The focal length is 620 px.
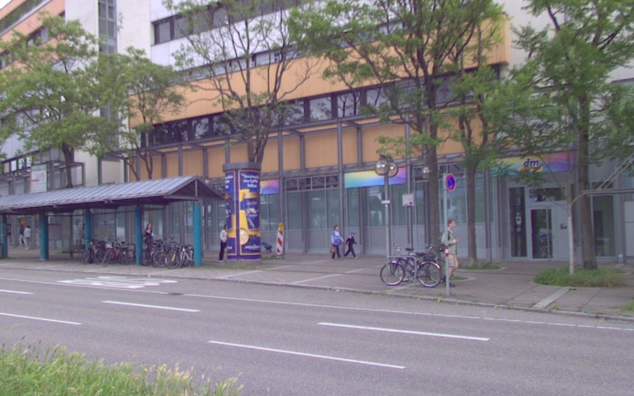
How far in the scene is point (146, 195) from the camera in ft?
81.0

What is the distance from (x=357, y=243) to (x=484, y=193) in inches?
262

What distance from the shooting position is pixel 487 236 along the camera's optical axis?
26.6 metres

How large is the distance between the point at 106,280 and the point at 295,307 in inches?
395

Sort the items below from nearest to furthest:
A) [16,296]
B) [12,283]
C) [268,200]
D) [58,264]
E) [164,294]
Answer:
[16,296]
[164,294]
[12,283]
[58,264]
[268,200]

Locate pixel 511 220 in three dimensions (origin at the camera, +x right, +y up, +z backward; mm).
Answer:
(8510, -1001, -28903)

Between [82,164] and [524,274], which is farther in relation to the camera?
[82,164]

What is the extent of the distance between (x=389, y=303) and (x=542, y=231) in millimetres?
15322

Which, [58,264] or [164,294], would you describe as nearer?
[164,294]

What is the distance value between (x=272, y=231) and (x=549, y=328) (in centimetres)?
2450

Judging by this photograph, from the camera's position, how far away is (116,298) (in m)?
15.8

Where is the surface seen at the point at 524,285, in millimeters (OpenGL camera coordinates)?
(5825, -2437, -18485)

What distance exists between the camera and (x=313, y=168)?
33.6m

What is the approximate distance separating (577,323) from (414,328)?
11.2 feet

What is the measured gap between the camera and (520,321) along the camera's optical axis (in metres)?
12.5

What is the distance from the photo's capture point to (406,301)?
1563 centimetres

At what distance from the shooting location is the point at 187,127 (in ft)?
141

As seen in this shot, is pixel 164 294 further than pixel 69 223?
No

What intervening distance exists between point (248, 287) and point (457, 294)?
6.43m

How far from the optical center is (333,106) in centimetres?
3353

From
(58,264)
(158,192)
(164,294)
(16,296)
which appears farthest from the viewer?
(58,264)

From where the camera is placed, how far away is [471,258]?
2961cm

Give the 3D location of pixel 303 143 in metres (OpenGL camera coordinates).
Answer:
(-0.80, 2.84, -33.91)
